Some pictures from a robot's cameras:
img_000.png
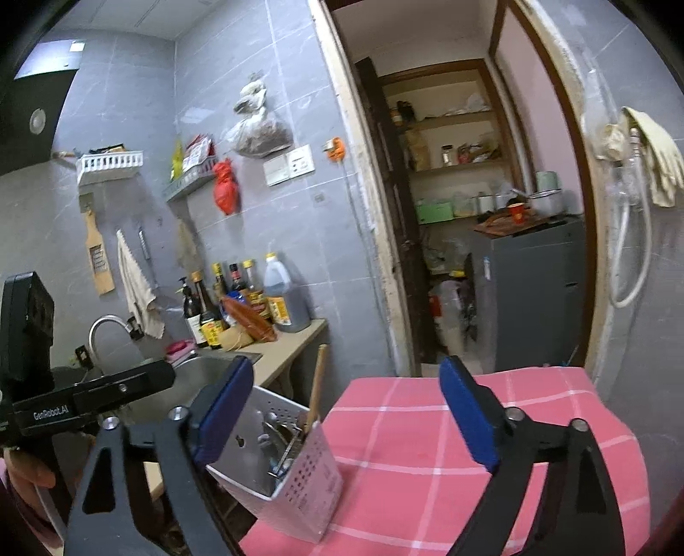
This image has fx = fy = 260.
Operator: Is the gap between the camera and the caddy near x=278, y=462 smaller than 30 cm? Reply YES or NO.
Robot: YES.
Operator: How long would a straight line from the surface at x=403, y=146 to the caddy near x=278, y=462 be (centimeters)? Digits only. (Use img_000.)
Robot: 197.3
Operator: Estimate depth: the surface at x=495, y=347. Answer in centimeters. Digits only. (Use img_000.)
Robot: 105.2
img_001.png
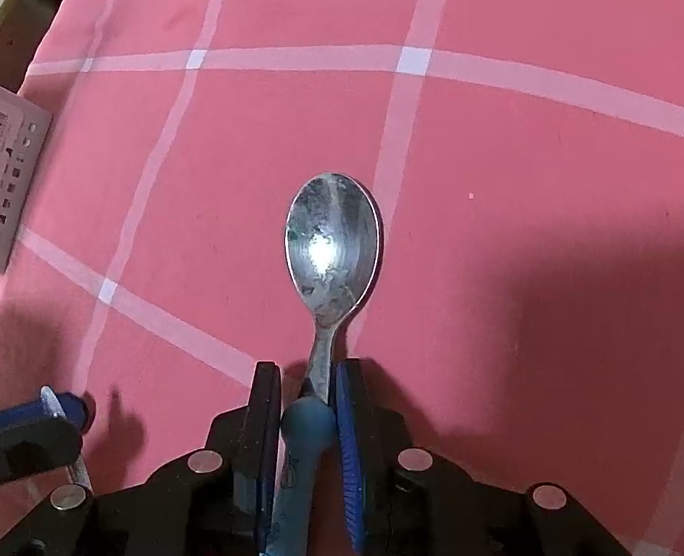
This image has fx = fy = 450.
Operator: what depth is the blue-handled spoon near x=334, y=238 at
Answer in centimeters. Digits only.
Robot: 12.4
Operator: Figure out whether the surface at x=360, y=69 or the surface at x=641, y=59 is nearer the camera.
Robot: surface at x=641, y=59
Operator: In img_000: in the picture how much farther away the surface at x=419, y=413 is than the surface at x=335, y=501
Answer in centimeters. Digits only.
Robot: 11.2
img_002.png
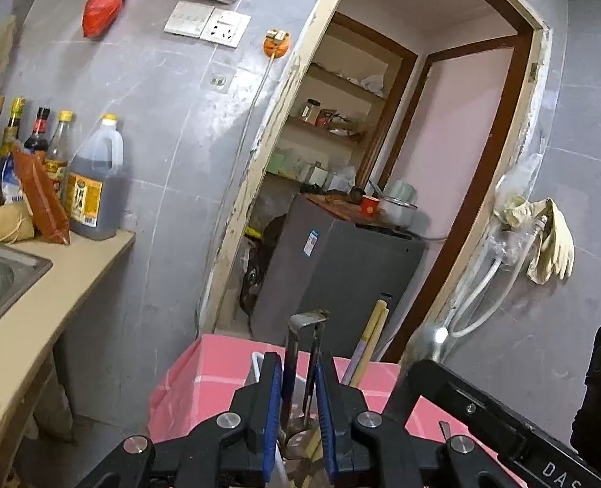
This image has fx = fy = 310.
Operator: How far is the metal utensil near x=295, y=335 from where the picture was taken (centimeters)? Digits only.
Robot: 11.0
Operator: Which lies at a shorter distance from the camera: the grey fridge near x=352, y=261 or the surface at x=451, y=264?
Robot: surface at x=451, y=264
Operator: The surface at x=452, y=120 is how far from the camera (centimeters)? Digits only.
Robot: 136.0
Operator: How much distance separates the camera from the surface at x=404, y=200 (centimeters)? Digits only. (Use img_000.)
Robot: 145.1
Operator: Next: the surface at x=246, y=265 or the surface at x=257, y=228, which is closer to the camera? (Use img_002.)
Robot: surface at x=246, y=265
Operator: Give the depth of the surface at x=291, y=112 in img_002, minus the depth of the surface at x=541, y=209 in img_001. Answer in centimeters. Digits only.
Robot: 176.8
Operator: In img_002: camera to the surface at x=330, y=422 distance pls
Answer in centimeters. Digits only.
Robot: 7.5
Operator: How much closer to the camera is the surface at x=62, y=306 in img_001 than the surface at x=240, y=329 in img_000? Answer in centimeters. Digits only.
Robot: 59.2
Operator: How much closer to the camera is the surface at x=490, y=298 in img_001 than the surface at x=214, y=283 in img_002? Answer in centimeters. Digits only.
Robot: 62.1
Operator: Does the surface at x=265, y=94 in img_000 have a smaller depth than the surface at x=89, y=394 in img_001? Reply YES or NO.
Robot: NO.
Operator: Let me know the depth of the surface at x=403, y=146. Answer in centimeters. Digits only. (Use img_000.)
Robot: 168.8
